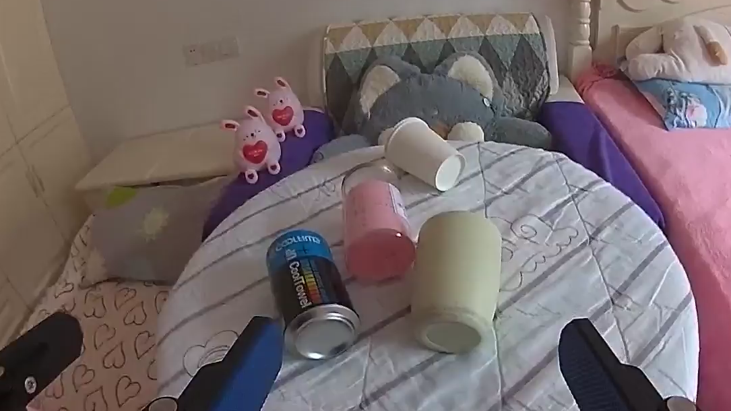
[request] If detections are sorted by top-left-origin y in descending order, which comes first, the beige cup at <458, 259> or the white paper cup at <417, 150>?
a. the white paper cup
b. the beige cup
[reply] b
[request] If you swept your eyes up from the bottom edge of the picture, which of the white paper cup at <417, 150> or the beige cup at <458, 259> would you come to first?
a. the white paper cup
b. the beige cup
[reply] b
